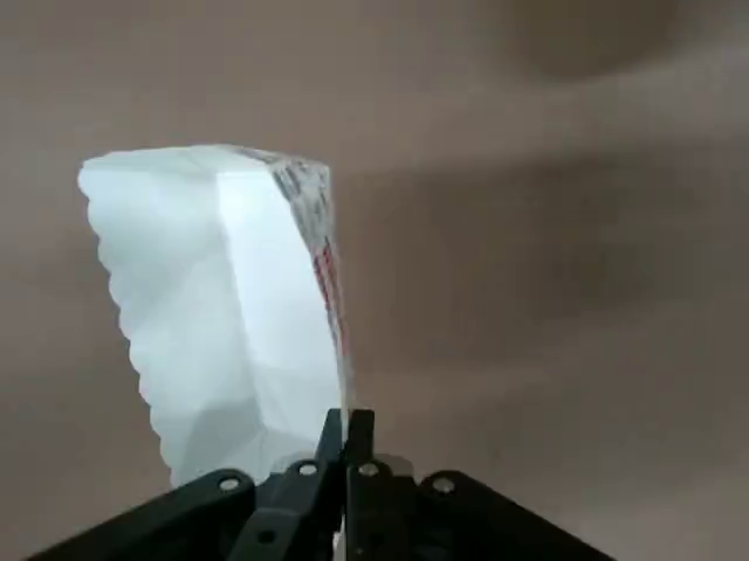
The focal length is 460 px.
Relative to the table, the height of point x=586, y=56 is 0.0 cm.
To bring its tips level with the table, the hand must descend 12.6 cm.
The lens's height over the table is 26.4 cm.
